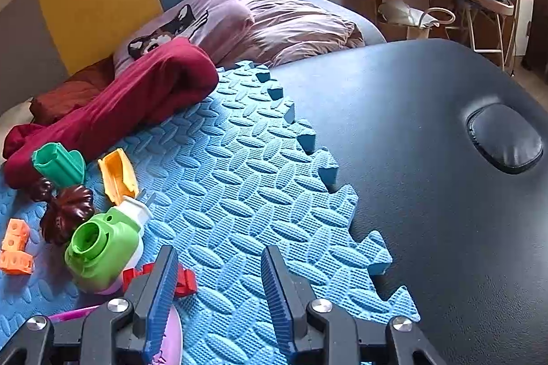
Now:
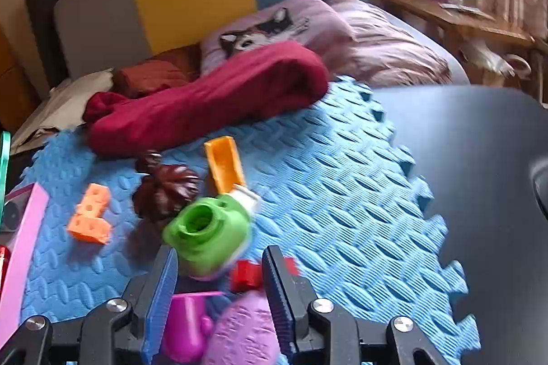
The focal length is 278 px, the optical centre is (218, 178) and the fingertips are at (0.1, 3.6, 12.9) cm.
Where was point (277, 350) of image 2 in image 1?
[177, 353]
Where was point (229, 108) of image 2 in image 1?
[121, 120]
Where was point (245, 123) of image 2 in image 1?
[141, 130]
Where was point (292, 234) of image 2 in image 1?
[186, 234]
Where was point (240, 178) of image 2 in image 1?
[130, 188]
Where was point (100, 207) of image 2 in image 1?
[20, 240]
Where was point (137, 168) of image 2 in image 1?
[33, 198]
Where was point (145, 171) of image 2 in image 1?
[42, 199]
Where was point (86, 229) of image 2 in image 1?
[11, 264]
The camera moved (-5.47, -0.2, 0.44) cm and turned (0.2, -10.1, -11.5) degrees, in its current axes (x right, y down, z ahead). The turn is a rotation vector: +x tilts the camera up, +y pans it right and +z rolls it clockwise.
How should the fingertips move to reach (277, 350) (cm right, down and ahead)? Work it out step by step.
Same point in image 1: (177, 353)
Lens distortion: too large to triangulate
Depth by eye ≈ 13.5 cm
Right of the camera ≈ 3.4 cm
Down from the camera ≈ 9.9 cm
From the fingertips = (right, down, depth) − fingertips = (3.4, 9.9, 13.5) − (0.1, 3.6, 12.9) = (3.3, 6.3, 0.6) cm
Would the fingertips close on that exact spot? no
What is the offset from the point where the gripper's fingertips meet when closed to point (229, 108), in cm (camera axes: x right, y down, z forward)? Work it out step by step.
Same point in image 1: (121, 120)
Lens distortion: too large to triangulate
Depth by eye ≈ 30.4 cm
Right of the camera = (x − centre x) × depth ÷ focal length = (229 − 218) × 30.4 ÷ 278 = 1.2 cm
Down from the camera = (y − centre y) × depth ÷ focal length = (108 − 178) × 30.4 ÷ 278 = -7.7 cm
From the fingertips = (right, down, depth) − fingertips = (1.2, -7.7, 30.4) − (0.1, 3.6, 12.9) = (1.1, -11.3, 17.5) cm
Would the fingertips close on that exact spot? no
